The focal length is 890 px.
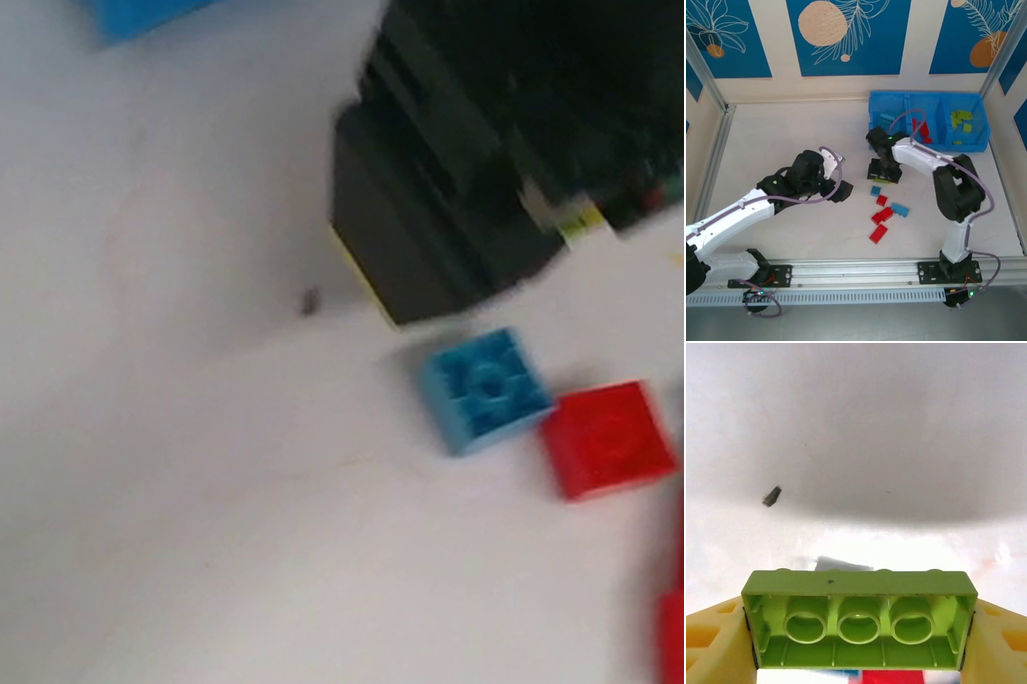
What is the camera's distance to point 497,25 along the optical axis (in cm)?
18.7

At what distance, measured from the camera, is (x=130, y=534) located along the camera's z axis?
0.269m

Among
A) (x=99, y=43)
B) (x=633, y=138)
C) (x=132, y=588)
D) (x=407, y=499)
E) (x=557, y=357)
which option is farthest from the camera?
(x=99, y=43)

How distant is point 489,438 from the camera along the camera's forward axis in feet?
0.930

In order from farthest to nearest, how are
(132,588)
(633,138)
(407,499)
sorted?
1. (407,499)
2. (132,588)
3. (633,138)

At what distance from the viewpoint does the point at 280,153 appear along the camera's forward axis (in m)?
0.338

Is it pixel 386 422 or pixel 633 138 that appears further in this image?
pixel 386 422

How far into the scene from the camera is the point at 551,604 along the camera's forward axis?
0.913 ft

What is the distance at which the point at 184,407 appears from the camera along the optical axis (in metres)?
0.289

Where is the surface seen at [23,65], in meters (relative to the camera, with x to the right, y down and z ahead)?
(-0.121, -0.105, 0.338)

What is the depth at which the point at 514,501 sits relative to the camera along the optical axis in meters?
0.291

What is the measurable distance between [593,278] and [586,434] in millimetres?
74

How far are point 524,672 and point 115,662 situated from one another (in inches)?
4.88

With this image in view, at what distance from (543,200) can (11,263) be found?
0.198 m

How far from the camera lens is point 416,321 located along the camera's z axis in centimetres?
22.2

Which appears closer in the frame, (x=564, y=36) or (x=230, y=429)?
(x=564, y=36)

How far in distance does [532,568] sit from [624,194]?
0.140 metres

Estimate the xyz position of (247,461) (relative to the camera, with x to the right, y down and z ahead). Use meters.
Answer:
(-0.031, 0.039, 0.284)

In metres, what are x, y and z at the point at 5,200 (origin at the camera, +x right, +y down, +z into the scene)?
(-0.120, -0.050, 0.313)

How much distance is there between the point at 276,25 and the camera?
36.4cm

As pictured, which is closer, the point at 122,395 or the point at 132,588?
the point at 132,588

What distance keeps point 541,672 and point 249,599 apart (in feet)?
0.305

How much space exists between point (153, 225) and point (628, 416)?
6.91 inches
